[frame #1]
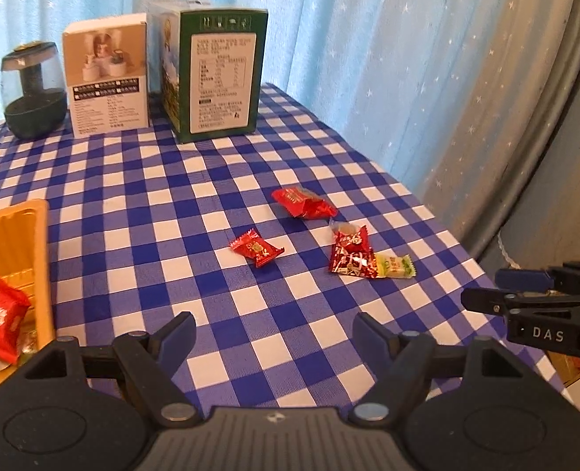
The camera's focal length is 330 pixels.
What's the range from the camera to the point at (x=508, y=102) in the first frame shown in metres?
Approx. 0.863 m

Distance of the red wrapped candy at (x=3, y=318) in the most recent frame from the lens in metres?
Approx. 0.183 m

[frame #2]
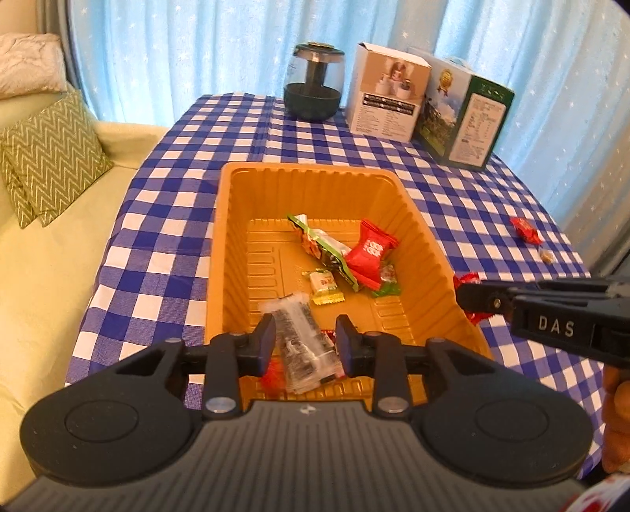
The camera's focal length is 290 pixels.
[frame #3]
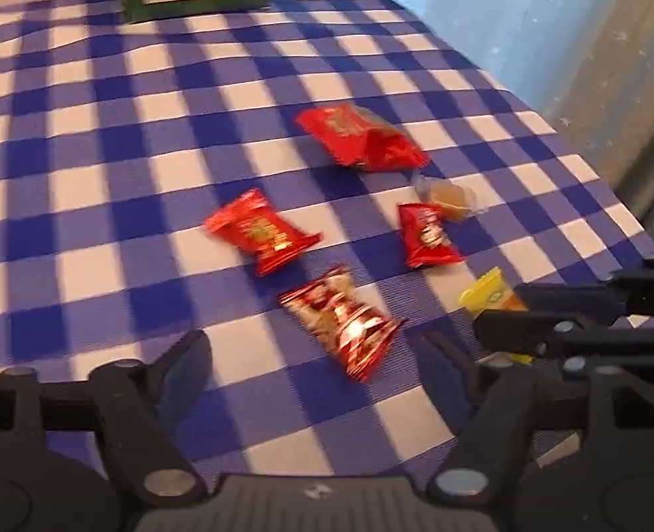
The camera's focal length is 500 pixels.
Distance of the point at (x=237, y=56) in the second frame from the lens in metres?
Approx. 0.766 m

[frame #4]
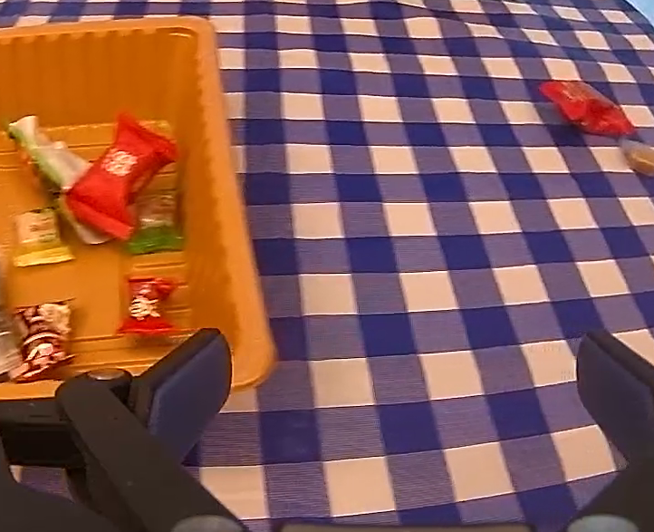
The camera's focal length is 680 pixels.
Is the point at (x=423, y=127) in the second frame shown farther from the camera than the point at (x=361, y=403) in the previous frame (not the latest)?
Yes

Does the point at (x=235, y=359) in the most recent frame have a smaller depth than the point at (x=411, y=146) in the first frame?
Yes

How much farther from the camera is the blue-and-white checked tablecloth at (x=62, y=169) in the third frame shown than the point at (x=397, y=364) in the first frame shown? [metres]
0.157 m

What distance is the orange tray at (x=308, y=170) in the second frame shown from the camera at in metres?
Approx. 0.331 m

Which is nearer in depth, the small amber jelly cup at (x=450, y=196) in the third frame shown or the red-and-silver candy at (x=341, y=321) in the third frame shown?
The red-and-silver candy

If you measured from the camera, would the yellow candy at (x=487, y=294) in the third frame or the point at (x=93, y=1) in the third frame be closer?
The yellow candy at (x=487, y=294) in the third frame

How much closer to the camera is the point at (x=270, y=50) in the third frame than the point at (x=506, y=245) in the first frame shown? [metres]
0.748 m

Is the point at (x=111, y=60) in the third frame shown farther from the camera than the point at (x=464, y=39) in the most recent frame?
No

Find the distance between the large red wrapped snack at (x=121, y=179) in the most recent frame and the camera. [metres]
Approx. 0.354 m

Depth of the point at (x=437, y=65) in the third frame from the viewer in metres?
Approx. 0.379 m

